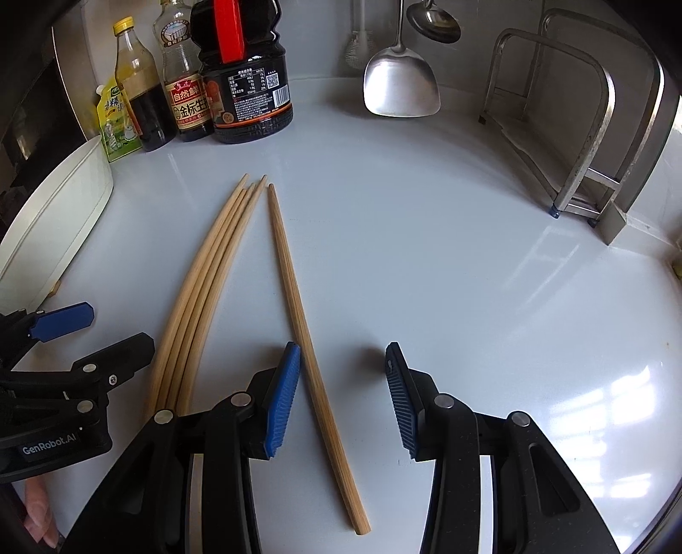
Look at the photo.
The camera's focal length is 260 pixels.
Looking through the camera, point (425, 471) is about 10cm away.
From the viewpoint of this photo, point (317, 168) is 22cm away.
Between point (490, 355) and point (317, 168), the distance is 20cm.
In the comparison between point (478, 278) and point (532, 192), the closer to the camera is point (478, 278).
In this image, the depth of point (391, 445) is roughly 10cm.
As the crow flies, point (478, 278) to point (326, 407) is 12cm.
The distance between the lens and point (490, 355) is 12cm.
From point (391, 445) to point (532, 192) it is 26cm.
